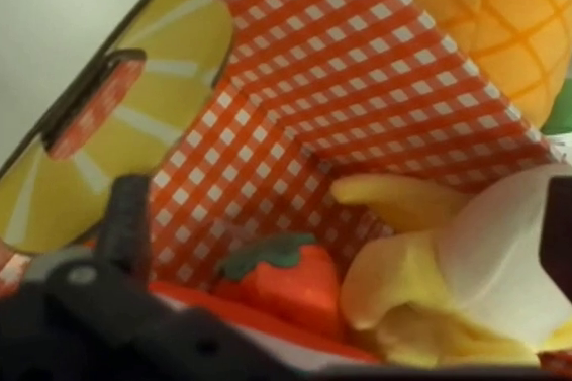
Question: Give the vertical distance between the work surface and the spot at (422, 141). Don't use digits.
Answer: Sixty-three millimetres

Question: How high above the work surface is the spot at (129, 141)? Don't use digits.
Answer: One hundred twenty-four millimetres

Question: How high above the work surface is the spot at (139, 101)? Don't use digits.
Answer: One hundred nineteen millimetres

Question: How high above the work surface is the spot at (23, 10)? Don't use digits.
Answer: Zero millimetres

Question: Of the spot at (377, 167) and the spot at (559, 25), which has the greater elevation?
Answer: The spot at (559, 25)

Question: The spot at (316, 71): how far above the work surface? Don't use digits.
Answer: Fifty-one millimetres

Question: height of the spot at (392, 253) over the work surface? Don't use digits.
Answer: Seventy millimetres

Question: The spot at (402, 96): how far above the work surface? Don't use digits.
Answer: Seventy-three millimetres

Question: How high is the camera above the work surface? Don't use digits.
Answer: Two hundred eighty-nine millimetres

